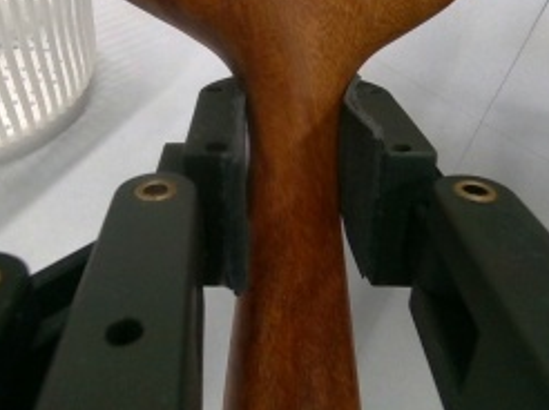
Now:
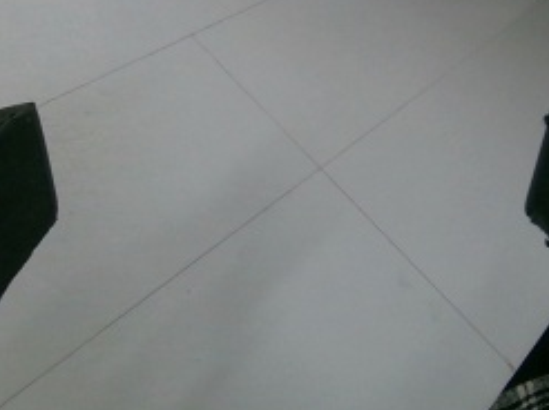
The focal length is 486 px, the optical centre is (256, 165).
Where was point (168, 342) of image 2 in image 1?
out of view
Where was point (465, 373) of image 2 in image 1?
out of view
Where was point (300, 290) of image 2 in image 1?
out of view
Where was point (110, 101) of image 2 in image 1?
out of view
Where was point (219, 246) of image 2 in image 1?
out of view
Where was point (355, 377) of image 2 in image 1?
out of view
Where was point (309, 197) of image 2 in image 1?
out of view
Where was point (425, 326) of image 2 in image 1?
out of view
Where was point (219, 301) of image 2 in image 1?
out of view
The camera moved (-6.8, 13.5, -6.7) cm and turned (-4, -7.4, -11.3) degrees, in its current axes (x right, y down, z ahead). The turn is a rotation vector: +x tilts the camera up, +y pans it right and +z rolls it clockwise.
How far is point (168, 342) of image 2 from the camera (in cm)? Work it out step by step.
In image 1: out of view, so can't triangulate
Depth ≈ 16.4 cm
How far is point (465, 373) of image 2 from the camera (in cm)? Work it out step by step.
In image 1: out of view, so can't triangulate
Depth ≈ 17.8 cm
